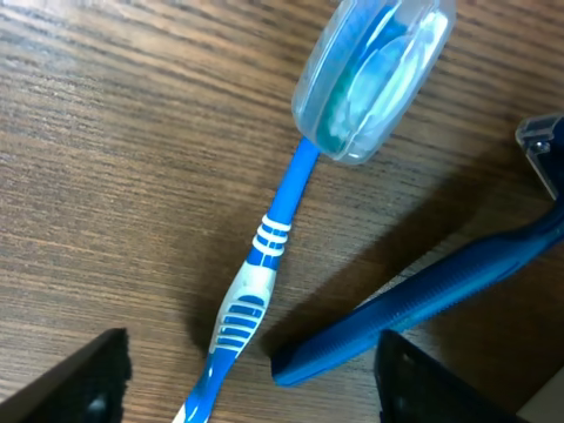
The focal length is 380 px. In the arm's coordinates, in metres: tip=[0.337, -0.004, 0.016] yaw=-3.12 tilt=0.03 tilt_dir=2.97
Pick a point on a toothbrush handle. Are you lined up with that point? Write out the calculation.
Toothbrush handle: pixel (248, 307)
Where the gripper would land: (250, 289)
Offset right in the picture ≈ 0.000 m
Offset up in the picture ≈ -0.006 m
Picture right, in the arm's axes = (cos(yaw), sin(yaw)) = (cos(-3.12), sin(-3.12)) = (-1.000, -0.022)
Picture up, in the arm's axes = (-sin(yaw), cos(yaw)) = (0.022, -1.000)
Move = offset right × picture right + offset up × picture up = 0.000 × (-1.000, -0.022) + (-0.006) × (0.022, -1.000) = (0.000, 0.006) m
Target = tip + move = (0.337, -0.004) + (0.000, 0.006) = (0.337, 0.002) m
Length of the move = √(0.000² + 0.006²) = 0.006 m
Lined up (within 0.02 m)? 0.006 < 0.02, so yes
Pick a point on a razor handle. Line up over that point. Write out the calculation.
Razor handle: pixel (430, 299)
Where the gripper would land: (250, 289)
Offset right in the picture ≈ 0.051 m
Offset up in the picture ≈ 0.004 m
Picture right, in the arm's axes = (cos(yaw), sin(yaw)) = (cos(-3.12), sin(-3.12)) = (-1.000, -0.022)
Picture up, in the arm's axes = (-sin(yaw), cos(yaw)) = (0.022, -1.000)
Move = offset right × picture right + offset up × picture up = 0.051 × (-1.000, -0.022) + 0.004 × (0.022, -1.000) = (-0.051, -0.005) m
Target = tip + move = (0.337, -0.004) + (-0.051, -0.005) = (0.286, -0.009) m
Length of the move = √((-0.051)² + (-0.005)²) = 0.051 m
Lined up before moving (within 0.02 m)? 0.051 ≥ 0.02, so no
